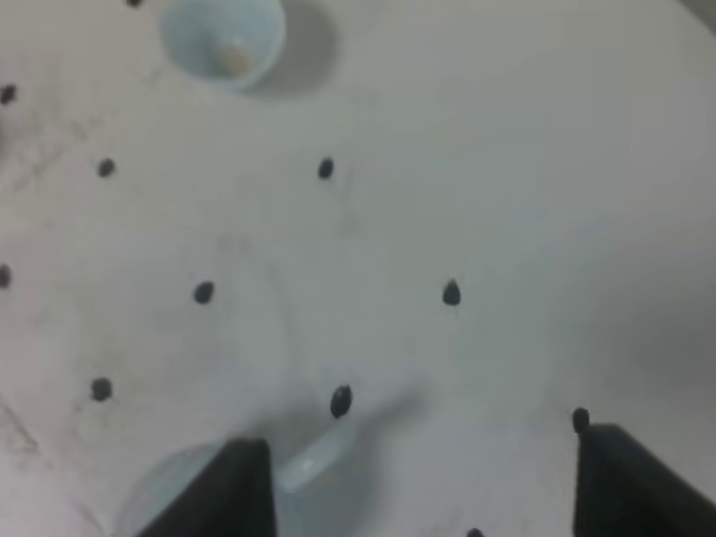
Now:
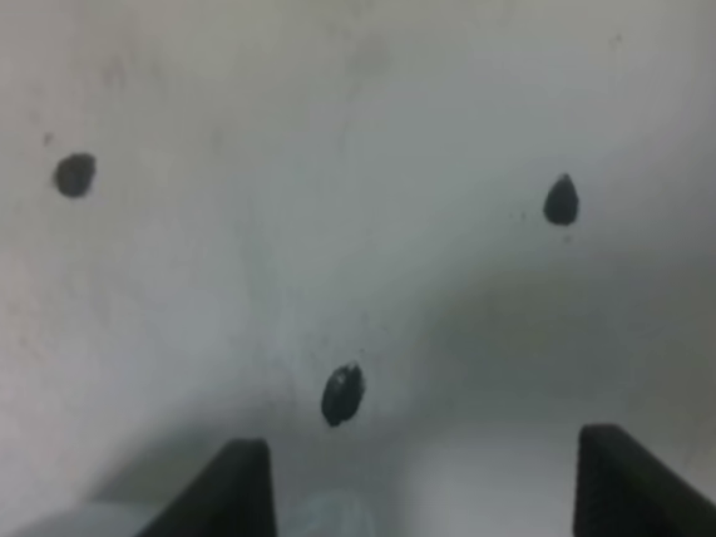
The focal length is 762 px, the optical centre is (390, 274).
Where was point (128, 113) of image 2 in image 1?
[230, 260]
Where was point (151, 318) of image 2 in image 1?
[240, 363]
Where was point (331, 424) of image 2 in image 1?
[336, 417]
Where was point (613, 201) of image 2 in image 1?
[478, 292]
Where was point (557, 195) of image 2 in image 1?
[449, 290]
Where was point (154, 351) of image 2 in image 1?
[241, 381]
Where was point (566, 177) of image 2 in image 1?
[453, 280]
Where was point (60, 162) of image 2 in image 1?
[196, 286]
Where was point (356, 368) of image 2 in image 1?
[347, 387]
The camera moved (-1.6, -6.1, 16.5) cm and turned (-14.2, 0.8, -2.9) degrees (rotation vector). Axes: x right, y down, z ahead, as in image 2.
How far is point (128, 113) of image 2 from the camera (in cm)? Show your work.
In image 1: (230, 260)
Lens distortion: small
With the camera's turn undone = (230, 260) rotated by (14.2, -0.8, 2.9) degrees = (218, 57)
Shift in x = 218 - 128 = 90 px
Pixels from centre = 218 - 390 = -172 px
Depth = (focal length · move right - pixels from centre · move ahead) / shift = (762 · (-1.6) - (-172) · 16.5) / 90 = (-1219.2 - (-2838)) / 90 = 1618.8 / 90 = 18.0 cm
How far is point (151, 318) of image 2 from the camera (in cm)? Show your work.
In image 1: (240, 363)
Lens distortion: small
With the camera's turn undone = (240, 363) rotated by (14.2, -0.8, 2.9) degrees = (229, 165)
Shift in y = 165 - 318 = -153 px
Pixels from centre = 165 - 274 = -109 px
Depth = (focal length · move down - pixels from centre · move ahead) / shift = (762 · (-6.1) - (-109) · 16.5) / (-153) = (-4648.2 - (-1798.5)) / (-153) = -2849.7 / (-153) = 18.6 cm
